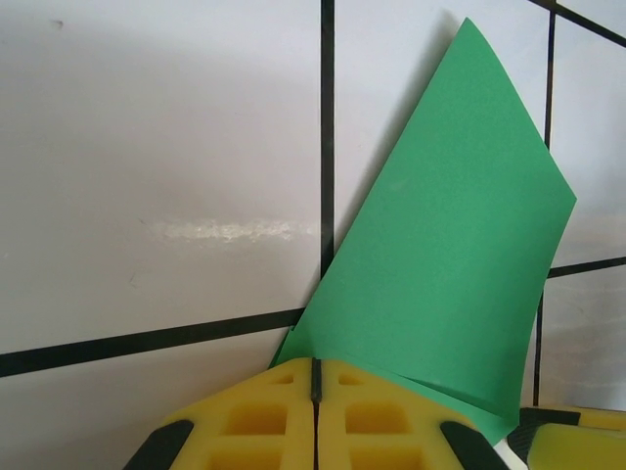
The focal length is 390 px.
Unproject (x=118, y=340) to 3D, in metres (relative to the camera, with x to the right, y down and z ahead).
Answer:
(-0.037, 0.020, 0.074)

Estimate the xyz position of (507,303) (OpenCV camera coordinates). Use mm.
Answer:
(71, 24, 139)

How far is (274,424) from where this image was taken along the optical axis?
7.3 cm

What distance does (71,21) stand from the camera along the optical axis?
6.6cm

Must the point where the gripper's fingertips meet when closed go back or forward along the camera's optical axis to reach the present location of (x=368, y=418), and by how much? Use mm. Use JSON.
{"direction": "back", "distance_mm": 21}

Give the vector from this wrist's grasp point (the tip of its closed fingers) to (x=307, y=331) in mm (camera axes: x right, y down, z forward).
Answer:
(-2, -11, 1)

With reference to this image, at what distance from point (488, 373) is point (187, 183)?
0.120 metres

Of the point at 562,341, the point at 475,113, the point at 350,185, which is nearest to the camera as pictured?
the point at 350,185

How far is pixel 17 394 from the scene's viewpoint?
66mm

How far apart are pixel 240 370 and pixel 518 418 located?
4.61 inches

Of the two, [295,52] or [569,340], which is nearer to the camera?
[295,52]

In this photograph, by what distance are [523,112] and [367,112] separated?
70 millimetres

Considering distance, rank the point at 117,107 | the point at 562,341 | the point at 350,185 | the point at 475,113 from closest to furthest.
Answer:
1. the point at 117,107
2. the point at 350,185
3. the point at 475,113
4. the point at 562,341

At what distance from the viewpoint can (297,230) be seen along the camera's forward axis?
0.304 ft

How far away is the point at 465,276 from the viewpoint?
0.412 ft

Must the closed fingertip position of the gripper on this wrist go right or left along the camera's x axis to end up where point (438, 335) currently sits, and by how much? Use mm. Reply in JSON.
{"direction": "right", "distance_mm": 38}

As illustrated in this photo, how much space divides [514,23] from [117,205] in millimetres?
138

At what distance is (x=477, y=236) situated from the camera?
127mm

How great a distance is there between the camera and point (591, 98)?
0.161m

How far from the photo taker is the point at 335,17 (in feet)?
0.308

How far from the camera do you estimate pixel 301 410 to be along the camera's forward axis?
0.222 feet

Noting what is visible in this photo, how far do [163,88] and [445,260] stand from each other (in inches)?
3.57

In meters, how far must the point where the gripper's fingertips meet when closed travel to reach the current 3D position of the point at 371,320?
0.022

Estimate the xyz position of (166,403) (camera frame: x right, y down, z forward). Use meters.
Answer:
(-0.030, 0.034, 0.079)

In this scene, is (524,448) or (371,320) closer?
(371,320)

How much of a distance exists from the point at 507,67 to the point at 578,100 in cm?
5.0

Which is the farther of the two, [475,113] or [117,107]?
[475,113]
